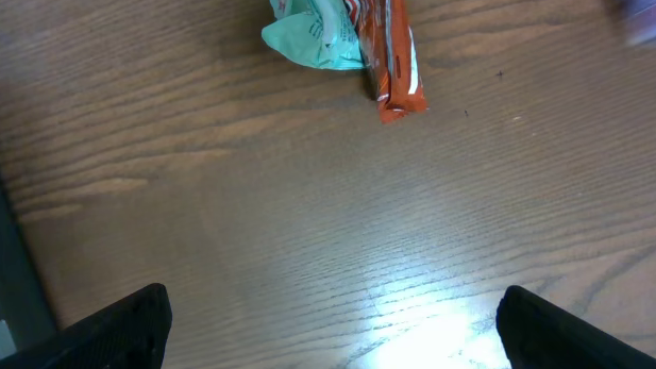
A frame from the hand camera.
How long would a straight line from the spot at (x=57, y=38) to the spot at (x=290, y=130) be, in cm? 20.2 cm.
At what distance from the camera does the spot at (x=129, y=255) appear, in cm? 28.4 cm.
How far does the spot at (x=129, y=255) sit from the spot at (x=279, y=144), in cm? 15.5 cm.
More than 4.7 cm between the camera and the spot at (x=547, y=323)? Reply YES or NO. YES.
